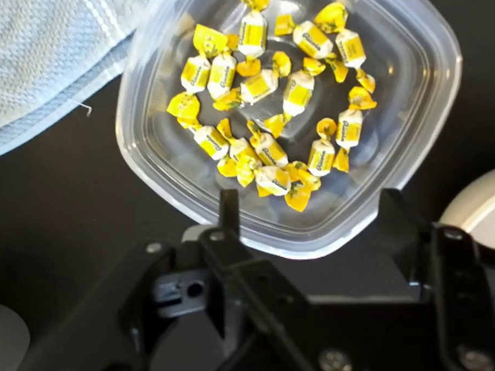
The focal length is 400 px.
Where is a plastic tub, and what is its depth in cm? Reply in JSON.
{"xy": [409, 41], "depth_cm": 21.8}
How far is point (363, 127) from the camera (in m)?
0.27
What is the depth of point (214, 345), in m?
0.35
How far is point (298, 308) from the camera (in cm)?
8.4
